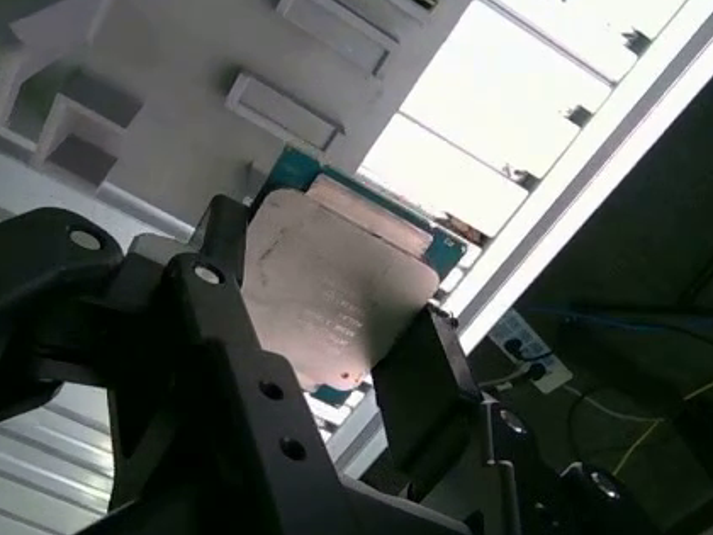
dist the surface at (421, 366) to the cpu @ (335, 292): 25 millimetres
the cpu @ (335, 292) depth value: 150 millimetres
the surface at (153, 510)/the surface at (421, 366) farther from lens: the surface at (421, 366)
